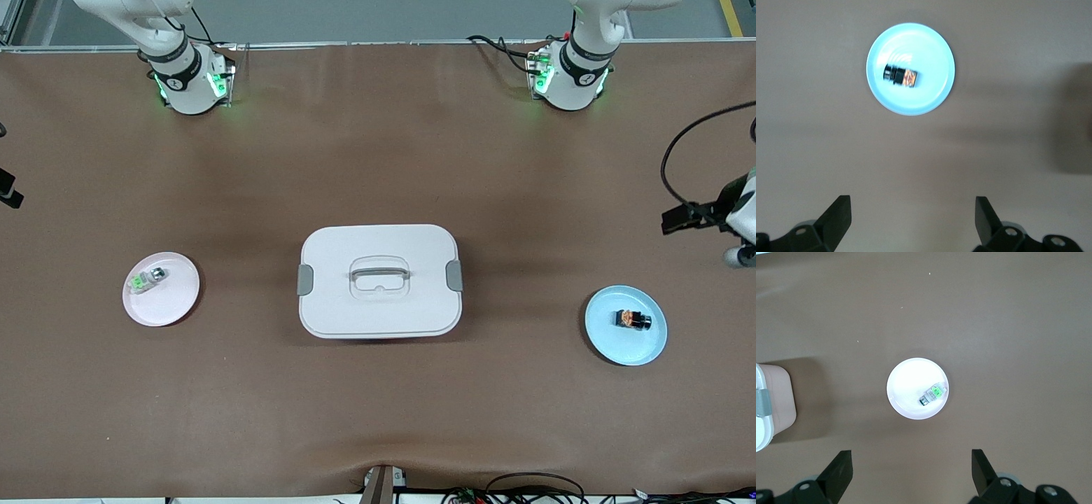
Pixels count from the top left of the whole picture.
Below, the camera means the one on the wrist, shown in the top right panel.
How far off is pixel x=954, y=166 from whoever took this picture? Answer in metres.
0.508

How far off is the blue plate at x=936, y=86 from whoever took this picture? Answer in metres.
0.456

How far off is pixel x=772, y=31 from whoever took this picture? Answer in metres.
0.451

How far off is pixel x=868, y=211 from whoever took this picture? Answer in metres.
0.553

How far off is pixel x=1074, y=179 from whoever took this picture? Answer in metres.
0.500

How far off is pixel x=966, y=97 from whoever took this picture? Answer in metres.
0.465

